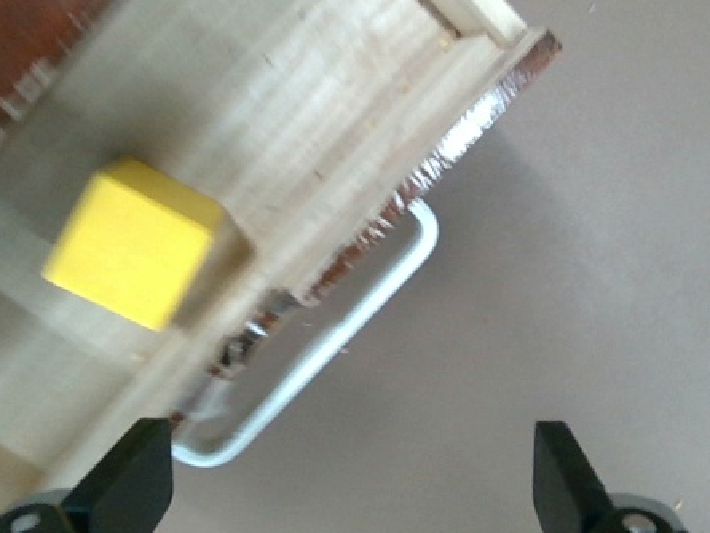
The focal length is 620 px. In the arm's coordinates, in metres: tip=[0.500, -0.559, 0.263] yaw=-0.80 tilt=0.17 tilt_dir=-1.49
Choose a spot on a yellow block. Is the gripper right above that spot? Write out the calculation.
Yellow block: pixel (128, 252)
Where the gripper would land: (332, 298)
Error right in the picture ≈ -0.080 m
Error up in the picture ≈ 0.033 m
Picture right, in the arm's axes = (cos(yaw), sin(yaw)) = (cos(-0.80), sin(-0.80)) = (0.697, -0.717)
Picture up, in the arm's axes = (-sin(yaw), cos(yaw)) = (0.717, 0.697)
Move = error right × picture right + error up × picture up = -0.080 × (0.697, -0.717) + 0.033 × (0.717, 0.697) = (-0.032, 0.080) m
Goal = tip + move = (0.500, -0.559) + (-0.032, 0.080) = (0.468, -0.479) m
Length of the move = √((-0.032)² + 0.080²) = 0.086 m
Lined up (within 0.02 m)? 0.086 ≥ 0.02, so no
